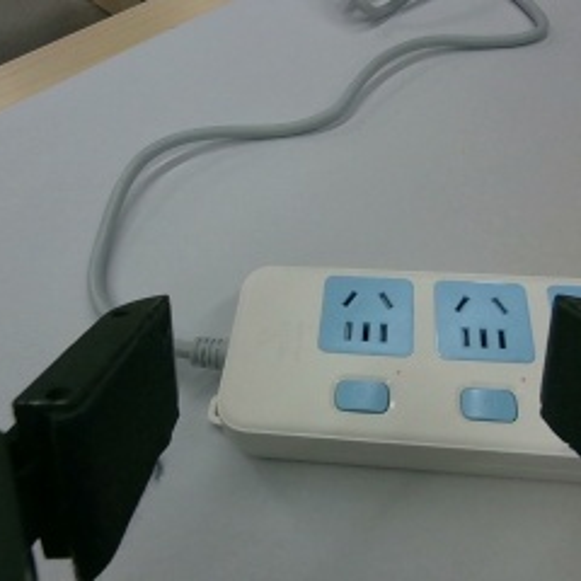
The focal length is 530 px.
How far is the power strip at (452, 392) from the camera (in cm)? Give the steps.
True size: about 7.4 cm
Endpoints: (449, 470), (458, 274)
Apparent size = sqrt((458 - 449)^2 + (470 - 274)^2) = 196 px
Depth = focal length * true size / apparent size = 530 * 7.4 / 196 = 20.0 cm
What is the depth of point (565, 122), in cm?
30.4
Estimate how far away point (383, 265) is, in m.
0.251
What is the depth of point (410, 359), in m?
0.189
